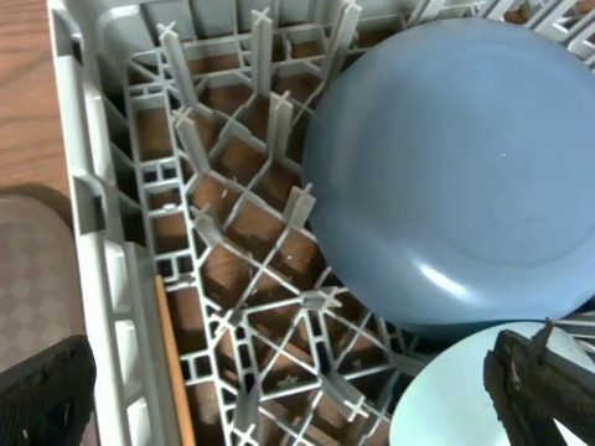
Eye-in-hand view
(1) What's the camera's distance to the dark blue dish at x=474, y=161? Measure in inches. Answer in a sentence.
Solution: In camera coordinates, the dark blue dish at x=474, y=161 has a depth of 8.1 in.
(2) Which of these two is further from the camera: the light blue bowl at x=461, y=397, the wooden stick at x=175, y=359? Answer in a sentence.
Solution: In this photo, of the light blue bowl at x=461, y=397 and the wooden stick at x=175, y=359, the more distant one is the wooden stick.
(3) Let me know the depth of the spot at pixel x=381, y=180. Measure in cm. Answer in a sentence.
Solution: The camera is separated from the spot at pixel x=381, y=180 by 20.6 cm.
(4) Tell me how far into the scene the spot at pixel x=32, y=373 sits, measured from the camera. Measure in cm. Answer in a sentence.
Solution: In this image, the depth of the spot at pixel x=32, y=373 is roughly 7.3 cm.
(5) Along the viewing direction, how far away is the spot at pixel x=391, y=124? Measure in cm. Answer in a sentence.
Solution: The distance from the camera to the spot at pixel x=391, y=124 is 20.9 cm.
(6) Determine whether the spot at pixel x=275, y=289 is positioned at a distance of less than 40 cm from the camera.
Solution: yes
